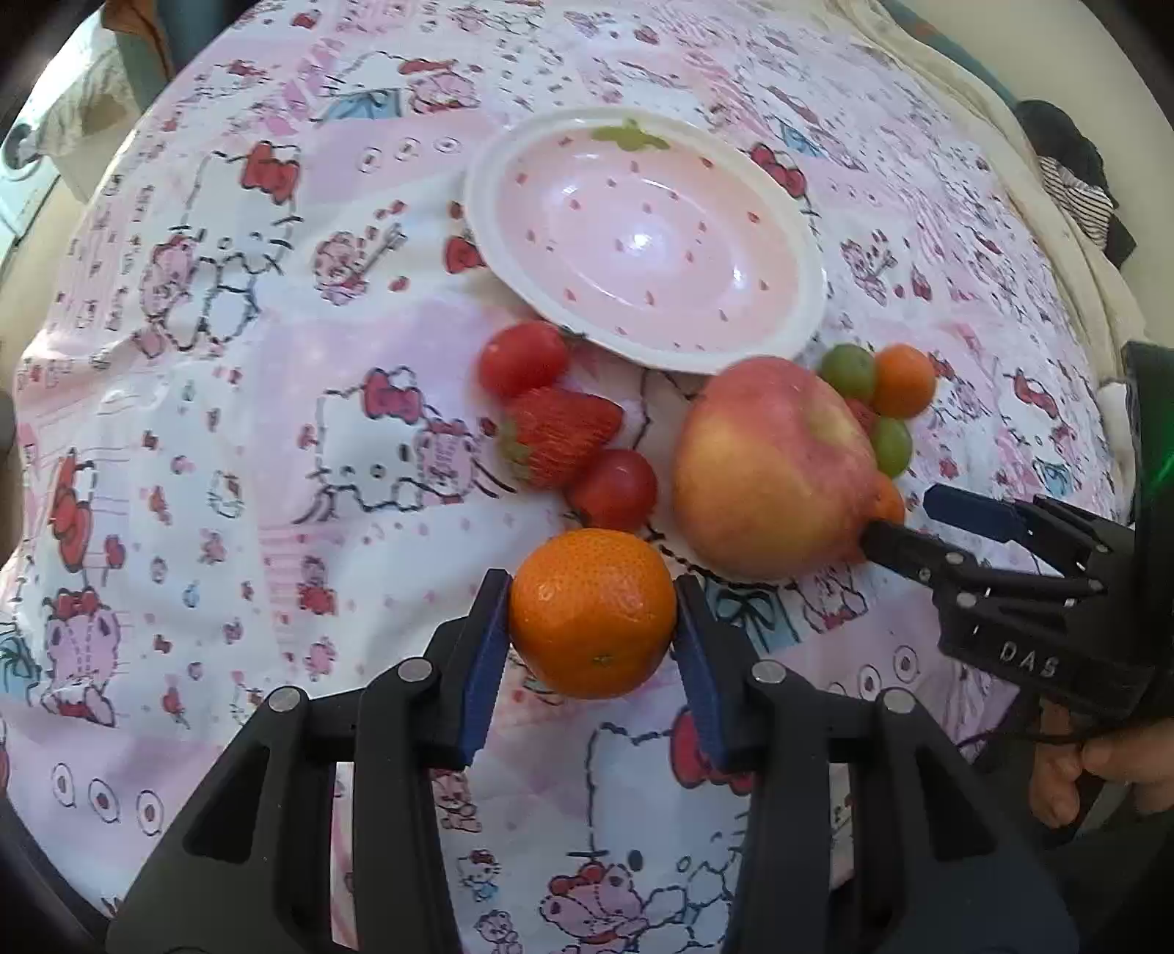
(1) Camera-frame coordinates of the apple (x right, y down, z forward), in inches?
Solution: (2.2, -0.1, 5.0)
